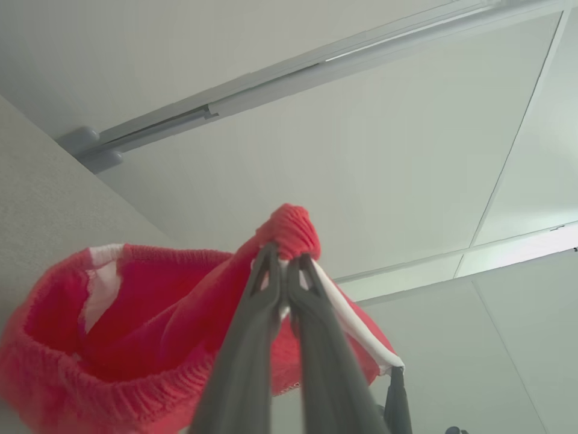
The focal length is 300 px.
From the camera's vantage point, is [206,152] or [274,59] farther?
[206,152]

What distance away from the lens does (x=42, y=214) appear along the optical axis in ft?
1.043

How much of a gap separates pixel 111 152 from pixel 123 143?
1.54 inches

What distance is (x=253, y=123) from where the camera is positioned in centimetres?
65.9

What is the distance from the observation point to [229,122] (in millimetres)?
647

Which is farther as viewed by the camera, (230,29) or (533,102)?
(533,102)

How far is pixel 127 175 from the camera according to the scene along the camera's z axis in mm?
705

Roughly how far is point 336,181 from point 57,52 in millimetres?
644

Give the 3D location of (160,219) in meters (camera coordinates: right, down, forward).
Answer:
(-0.368, 0.005, 0.845)

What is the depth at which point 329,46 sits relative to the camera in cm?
55.8

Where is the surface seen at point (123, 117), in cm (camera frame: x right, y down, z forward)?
(-32.9, -19.8, 58.7)

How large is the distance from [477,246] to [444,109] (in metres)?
0.705

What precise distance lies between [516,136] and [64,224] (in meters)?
1.022

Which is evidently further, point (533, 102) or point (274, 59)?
point (533, 102)

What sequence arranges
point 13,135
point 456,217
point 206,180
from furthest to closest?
point 456,217, point 206,180, point 13,135

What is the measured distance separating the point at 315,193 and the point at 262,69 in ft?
1.234

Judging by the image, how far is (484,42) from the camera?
1.890ft

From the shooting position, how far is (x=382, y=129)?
70.6 centimetres

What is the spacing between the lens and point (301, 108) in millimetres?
647

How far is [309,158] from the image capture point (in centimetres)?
75.4

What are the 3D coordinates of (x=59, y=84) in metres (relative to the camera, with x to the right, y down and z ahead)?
(-0.404, -0.234, 0.510)

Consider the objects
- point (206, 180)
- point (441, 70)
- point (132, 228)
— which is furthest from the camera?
point (206, 180)

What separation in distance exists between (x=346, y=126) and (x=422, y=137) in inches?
8.19
